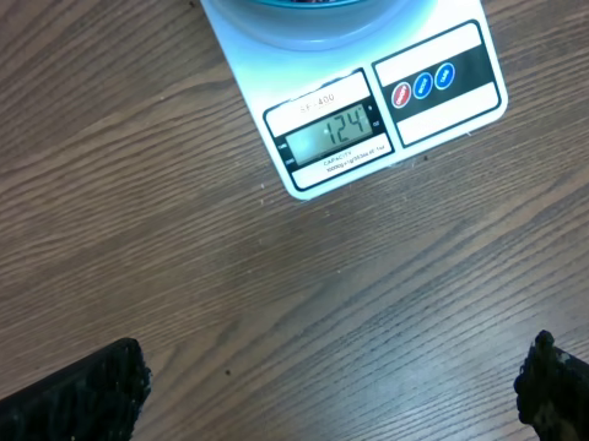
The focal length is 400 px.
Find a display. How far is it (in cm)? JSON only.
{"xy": [344, 128], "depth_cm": 25.2}
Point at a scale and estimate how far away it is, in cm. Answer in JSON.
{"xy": [368, 75], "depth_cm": 24.4}
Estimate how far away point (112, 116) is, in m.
0.268
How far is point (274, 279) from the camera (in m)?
0.288
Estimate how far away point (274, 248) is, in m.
0.284
